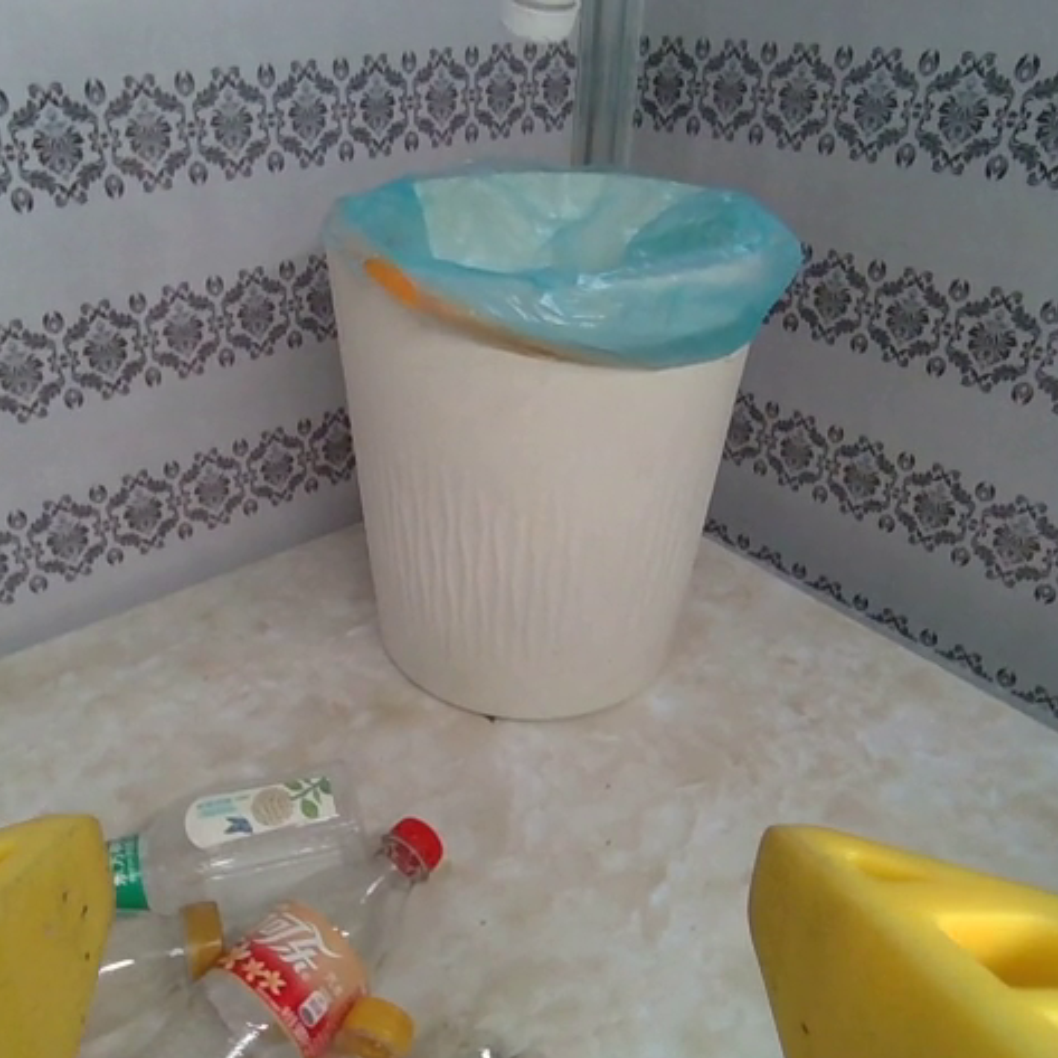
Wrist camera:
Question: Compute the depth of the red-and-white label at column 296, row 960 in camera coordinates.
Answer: 384 mm

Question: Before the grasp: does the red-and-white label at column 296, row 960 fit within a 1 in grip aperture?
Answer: nope

